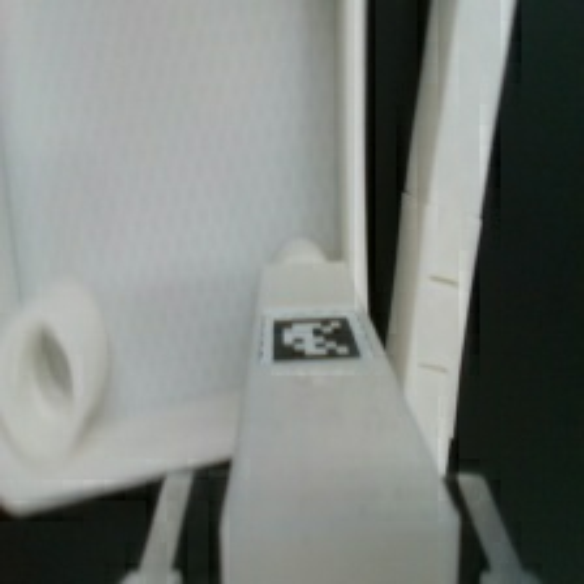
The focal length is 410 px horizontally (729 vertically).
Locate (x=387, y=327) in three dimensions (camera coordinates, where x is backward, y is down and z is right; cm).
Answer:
(-18.8, 1.0, 4.2)

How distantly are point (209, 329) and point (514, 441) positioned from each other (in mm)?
148

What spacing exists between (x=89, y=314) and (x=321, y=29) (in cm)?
11.9

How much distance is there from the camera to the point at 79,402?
0.171 metres

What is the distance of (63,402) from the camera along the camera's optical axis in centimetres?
18.0

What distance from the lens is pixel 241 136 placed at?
0.173 m

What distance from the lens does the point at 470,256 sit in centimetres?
15.8

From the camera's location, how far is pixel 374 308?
0.188 metres

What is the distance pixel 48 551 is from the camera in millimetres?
197

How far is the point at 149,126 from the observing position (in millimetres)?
171

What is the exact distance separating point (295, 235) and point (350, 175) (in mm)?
28

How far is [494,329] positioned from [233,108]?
0.429 ft

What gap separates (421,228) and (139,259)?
11.7 cm

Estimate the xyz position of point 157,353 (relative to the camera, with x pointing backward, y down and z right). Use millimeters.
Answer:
(-184, 17, -62)

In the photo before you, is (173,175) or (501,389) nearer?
(173,175)

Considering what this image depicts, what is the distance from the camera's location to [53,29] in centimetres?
16.5

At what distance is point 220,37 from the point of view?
6.59 inches

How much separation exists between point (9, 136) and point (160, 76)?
0.216ft

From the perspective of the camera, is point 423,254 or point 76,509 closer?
point 423,254

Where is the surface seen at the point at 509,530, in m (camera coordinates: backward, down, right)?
(-0.204, 0.068, 0.106)

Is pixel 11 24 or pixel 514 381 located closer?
pixel 11 24
